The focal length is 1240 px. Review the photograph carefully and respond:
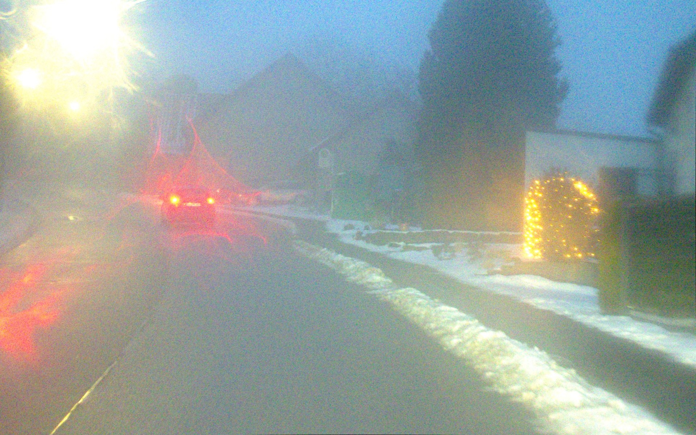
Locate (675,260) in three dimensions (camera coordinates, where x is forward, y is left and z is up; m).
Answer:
(15.34, -4.07, -0.58)

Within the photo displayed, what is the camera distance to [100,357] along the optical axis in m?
11.4

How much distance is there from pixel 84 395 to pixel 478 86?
30.5m

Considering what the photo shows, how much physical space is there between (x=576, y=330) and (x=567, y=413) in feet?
18.6

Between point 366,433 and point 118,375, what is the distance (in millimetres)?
3036

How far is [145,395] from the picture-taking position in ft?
30.6

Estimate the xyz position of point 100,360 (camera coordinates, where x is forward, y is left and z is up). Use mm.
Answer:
(11373, 2240, -1336)

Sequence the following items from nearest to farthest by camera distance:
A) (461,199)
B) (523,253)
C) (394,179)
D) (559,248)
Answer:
(559,248), (523,253), (461,199), (394,179)

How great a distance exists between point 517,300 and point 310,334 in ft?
17.0

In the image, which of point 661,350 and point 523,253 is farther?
point 523,253

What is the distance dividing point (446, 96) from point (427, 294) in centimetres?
2309

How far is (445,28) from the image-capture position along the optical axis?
132ft

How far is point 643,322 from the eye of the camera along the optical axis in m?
14.5

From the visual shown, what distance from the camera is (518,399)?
9.55 meters

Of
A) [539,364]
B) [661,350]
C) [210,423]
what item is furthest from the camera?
[661,350]

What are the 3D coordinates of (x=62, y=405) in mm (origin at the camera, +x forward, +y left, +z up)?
(8973, 2049, -1380)

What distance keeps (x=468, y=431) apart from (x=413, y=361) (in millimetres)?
3302

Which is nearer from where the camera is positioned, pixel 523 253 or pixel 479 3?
pixel 523 253

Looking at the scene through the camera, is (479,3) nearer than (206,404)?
No

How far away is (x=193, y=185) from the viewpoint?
43973 mm

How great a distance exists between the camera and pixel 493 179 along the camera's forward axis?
39.2 meters

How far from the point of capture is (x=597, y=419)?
818 centimetres

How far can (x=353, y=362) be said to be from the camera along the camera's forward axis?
11355 millimetres
